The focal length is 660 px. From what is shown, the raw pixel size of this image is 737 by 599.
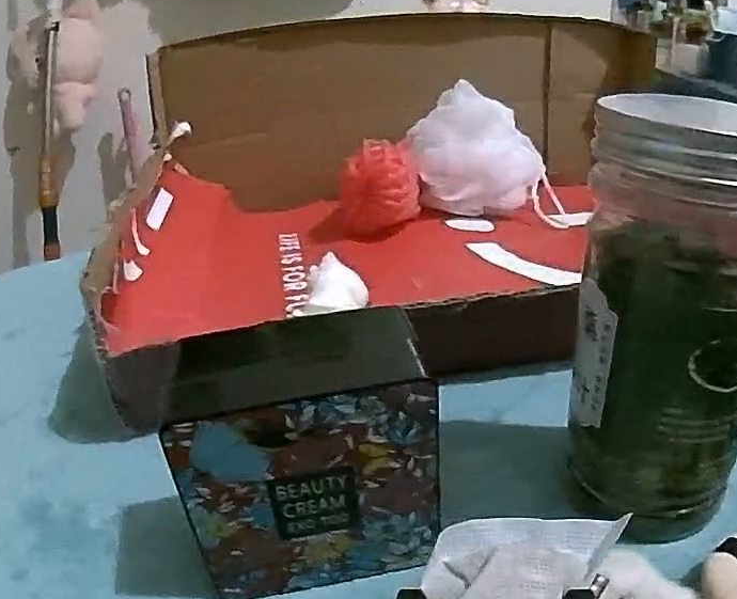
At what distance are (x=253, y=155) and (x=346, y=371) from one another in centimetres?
34.3

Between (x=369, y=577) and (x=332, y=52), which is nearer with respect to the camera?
(x=369, y=577)

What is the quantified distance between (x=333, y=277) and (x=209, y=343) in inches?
5.35

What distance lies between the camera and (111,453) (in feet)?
0.810

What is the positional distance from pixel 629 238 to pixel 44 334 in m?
0.324

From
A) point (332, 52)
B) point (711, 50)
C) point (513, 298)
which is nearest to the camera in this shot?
point (513, 298)

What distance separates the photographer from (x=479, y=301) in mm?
244

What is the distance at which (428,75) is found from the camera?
0.467 meters

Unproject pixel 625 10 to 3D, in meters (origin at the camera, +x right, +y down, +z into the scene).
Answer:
(0.503, -0.644, 1.242)

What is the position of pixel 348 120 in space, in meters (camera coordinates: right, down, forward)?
(-0.018, -0.132, 0.473)

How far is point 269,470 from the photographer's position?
0.158 m

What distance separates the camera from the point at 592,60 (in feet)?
1.555

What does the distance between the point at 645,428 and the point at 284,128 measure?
36.7cm

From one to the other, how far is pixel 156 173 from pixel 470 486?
0.909 ft

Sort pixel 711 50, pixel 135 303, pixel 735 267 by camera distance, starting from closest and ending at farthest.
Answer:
pixel 735 267
pixel 135 303
pixel 711 50

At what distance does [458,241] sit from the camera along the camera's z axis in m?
0.404

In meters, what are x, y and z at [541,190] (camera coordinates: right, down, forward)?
(0.121, -0.082, 0.464)

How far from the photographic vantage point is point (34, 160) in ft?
3.941

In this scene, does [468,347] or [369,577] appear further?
[468,347]

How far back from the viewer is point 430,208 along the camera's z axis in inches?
18.18

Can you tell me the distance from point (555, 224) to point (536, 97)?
0.380ft

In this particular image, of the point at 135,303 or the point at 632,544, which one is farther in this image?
the point at 135,303

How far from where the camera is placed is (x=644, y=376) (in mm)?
161
